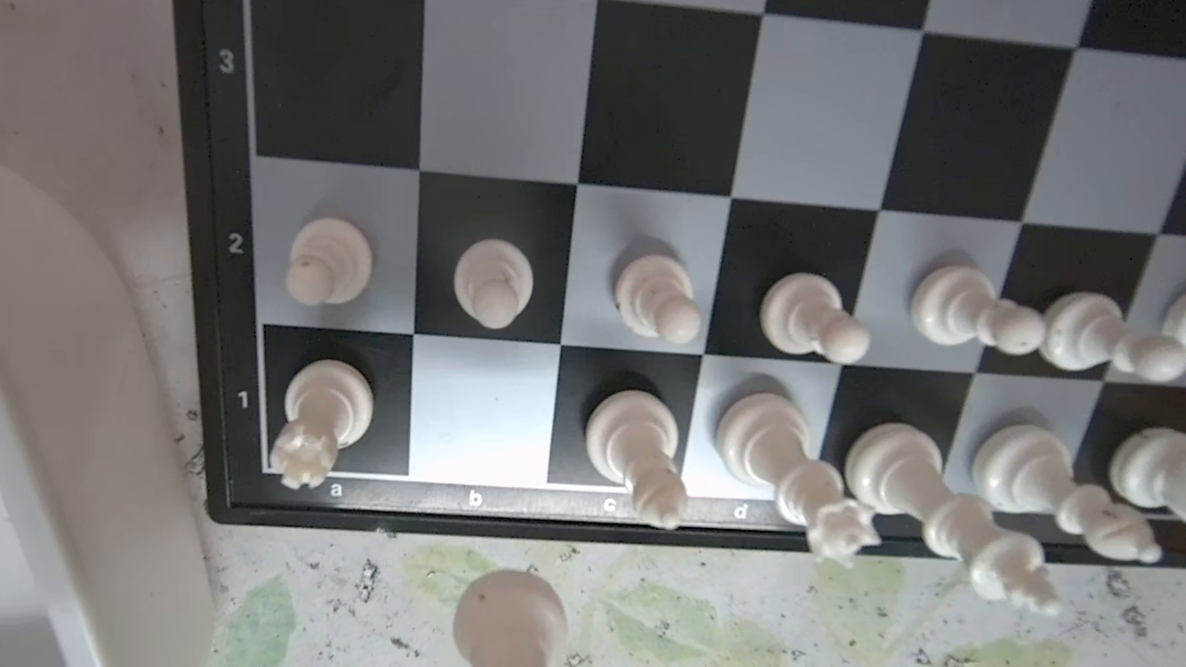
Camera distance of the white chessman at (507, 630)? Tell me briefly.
Maybe 99 mm.

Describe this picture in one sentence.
White chess pieces stand in two rows near the edge of a chessboard, seen from above, with the square b1 empty.

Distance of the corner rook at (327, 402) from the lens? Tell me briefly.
135 mm from the camera.

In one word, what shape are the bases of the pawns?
Round

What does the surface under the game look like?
It is a pale surface with green leaf shapes and dark specks.

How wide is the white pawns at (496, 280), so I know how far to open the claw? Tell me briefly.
About 16 mm, judging by the image.

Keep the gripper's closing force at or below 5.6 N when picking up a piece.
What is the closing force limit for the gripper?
5.6 N

